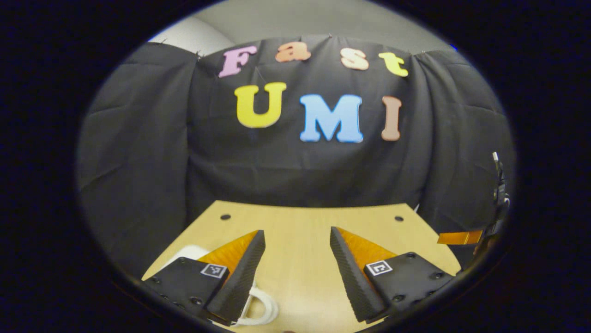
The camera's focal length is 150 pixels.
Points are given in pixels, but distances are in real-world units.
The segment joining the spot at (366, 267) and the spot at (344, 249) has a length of three centimetres.
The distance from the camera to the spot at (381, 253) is eight centimetres.
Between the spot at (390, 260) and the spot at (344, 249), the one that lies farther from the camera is the spot at (344, 249).
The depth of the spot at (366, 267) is six centimetres.
